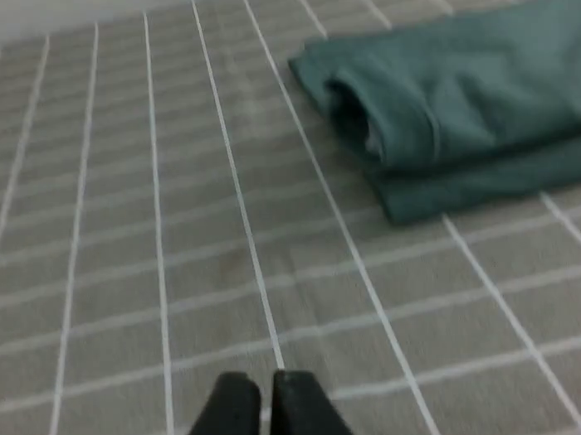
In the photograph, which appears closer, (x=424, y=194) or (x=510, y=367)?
(x=510, y=367)

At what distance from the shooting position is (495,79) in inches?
14.93

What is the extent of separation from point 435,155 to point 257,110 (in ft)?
0.477

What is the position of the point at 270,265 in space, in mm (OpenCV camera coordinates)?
(-9, 23, 351)

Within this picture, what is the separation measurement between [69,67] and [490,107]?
1.109ft

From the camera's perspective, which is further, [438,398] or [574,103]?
[574,103]

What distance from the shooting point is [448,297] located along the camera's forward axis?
31.6cm

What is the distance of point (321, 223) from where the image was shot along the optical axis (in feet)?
1.214

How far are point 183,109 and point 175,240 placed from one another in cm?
13.8

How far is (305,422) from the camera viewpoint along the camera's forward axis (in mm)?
96

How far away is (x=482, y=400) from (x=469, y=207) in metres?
0.114

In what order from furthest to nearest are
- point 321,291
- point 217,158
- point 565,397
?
point 217,158 > point 321,291 > point 565,397

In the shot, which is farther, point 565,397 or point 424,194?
point 424,194

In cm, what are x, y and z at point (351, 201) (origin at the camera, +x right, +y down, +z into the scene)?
(3.1, -0.8, 38.1)

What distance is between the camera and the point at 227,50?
1.803 ft

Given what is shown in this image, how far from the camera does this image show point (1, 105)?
1.764ft

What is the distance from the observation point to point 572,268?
320 mm

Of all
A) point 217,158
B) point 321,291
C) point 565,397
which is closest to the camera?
point 565,397

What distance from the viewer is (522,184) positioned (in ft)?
1.190

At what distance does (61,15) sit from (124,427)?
46.5 centimetres

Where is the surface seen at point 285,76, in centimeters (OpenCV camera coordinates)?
(-0.3, -9.4, 50.3)

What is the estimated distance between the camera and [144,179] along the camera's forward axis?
0.432 metres

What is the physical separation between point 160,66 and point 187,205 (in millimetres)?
182
